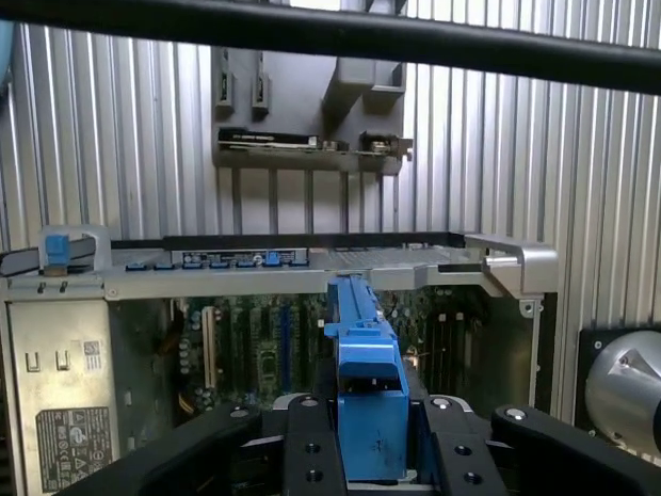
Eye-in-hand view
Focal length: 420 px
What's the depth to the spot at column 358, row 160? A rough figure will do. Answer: approximately 46 centimeters
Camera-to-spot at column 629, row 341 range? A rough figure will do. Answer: approximately 52 centimeters
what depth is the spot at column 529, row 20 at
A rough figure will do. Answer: approximately 48 centimeters
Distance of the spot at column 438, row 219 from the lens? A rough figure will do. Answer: approximately 49 centimeters
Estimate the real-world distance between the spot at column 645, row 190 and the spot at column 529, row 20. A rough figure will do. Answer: approximately 25 centimeters
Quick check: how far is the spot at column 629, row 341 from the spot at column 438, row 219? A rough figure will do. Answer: approximately 29 centimeters
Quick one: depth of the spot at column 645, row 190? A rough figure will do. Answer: approximately 52 centimeters
